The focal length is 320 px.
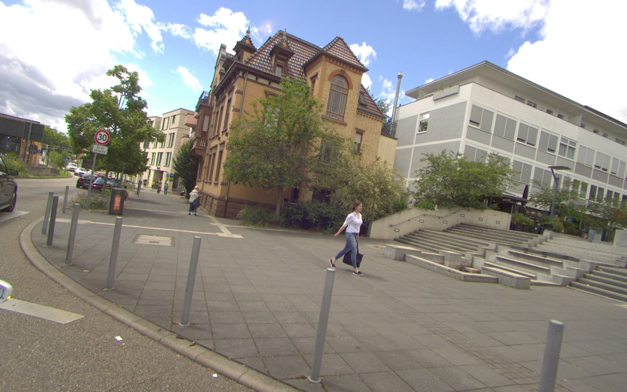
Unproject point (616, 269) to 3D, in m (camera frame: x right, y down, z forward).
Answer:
(10.21, 2.12, 10.92)

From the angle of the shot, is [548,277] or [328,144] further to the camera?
[328,144]

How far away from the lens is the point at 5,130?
1319 inches

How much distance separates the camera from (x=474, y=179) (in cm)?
1941

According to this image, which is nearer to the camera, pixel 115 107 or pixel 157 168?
pixel 115 107

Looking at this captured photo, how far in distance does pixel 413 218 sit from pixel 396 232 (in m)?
1.42

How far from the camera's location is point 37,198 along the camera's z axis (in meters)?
16.2

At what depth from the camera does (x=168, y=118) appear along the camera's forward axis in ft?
202

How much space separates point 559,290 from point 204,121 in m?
26.2

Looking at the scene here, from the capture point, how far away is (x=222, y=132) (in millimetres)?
21943

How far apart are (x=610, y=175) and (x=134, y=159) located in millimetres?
44917

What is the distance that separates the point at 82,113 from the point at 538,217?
3654 cm

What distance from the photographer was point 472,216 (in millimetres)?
20770

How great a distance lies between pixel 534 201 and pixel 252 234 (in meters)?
25.1

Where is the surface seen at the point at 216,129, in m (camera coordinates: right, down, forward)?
(-7.68, -5.68, 25.16)

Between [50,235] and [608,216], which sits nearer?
[50,235]

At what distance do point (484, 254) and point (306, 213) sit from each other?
839 centimetres

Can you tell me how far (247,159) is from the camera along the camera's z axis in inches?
603

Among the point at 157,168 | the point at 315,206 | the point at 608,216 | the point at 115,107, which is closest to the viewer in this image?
the point at 115,107

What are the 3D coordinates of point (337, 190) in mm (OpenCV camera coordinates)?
(1322, -788, 18582)

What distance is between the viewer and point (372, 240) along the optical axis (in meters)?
17.7

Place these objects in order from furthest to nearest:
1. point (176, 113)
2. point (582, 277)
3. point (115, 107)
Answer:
point (176, 113) → point (115, 107) → point (582, 277)

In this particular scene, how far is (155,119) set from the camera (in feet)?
225
